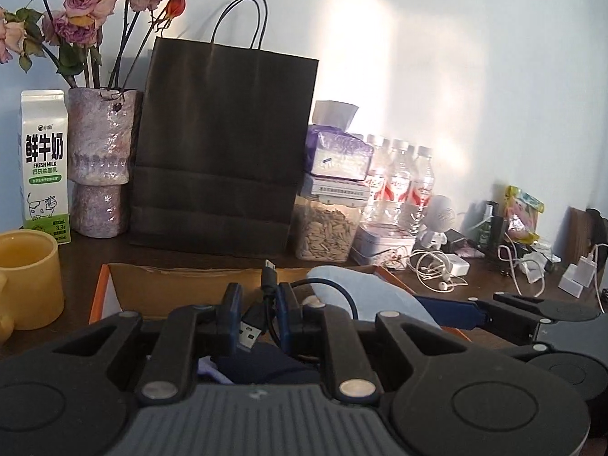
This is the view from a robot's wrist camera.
**Question:** If the ratio of the length of the black paper bag near [225, 115] to the length of the yellow mug near [21, 295] were reported as less than 1, would that be an error?
**Answer:** yes

**Question:** For the sentence 'the yellow mug near [21, 295] is ___ than the black paper bag near [225, 115]', which word would give a wrong statement, bigger or smaller?
**Answer:** bigger

**Question:** If you cut the picture in two and binned the half with the milk carton near [44, 115], which half, left or right, did you bin?
**Answer:** left

